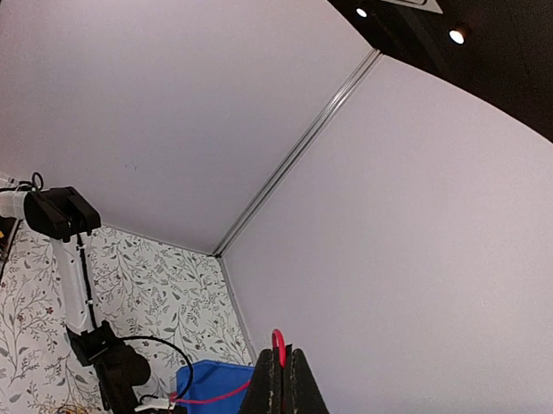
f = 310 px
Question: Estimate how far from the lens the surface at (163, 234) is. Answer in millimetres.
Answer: 1047

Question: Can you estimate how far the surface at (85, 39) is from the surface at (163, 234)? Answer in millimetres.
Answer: 701

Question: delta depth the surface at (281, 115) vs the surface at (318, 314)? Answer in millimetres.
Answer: 170

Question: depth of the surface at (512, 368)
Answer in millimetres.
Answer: 380

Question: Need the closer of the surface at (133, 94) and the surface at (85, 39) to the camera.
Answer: surface at (85, 39)

